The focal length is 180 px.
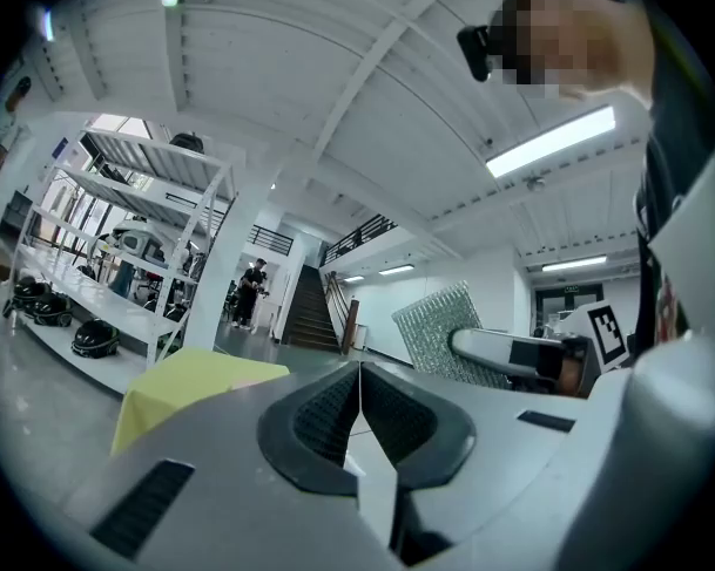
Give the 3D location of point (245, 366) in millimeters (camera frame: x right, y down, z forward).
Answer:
(-607, 449, 836)

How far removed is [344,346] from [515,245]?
4.00 m

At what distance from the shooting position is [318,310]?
4.70 metres

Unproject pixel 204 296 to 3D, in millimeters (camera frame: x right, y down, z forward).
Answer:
(-1255, 100, 1199)

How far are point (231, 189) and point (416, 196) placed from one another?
2.21 meters

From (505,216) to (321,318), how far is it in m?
4.37

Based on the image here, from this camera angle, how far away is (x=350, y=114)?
1.30 meters

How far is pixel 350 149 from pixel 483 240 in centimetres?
265.0

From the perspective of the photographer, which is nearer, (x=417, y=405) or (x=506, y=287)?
(x=417, y=405)

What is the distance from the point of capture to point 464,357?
135 mm

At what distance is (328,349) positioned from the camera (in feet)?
12.50

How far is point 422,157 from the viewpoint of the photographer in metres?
1.62

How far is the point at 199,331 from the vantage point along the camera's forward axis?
3.837ft

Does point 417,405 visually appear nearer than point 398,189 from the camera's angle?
Yes

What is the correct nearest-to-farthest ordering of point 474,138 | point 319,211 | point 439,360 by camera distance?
point 439,360
point 474,138
point 319,211

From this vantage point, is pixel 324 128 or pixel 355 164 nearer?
pixel 324 128

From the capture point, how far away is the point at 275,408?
0.06m

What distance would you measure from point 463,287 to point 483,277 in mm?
3479

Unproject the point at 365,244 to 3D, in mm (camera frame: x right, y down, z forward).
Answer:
(206, -1026, 4331)

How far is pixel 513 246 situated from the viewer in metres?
2.54

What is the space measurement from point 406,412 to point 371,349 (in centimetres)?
509.0

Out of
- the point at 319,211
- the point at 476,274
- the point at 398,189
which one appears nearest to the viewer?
the point at 398,189

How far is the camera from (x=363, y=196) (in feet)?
6.98
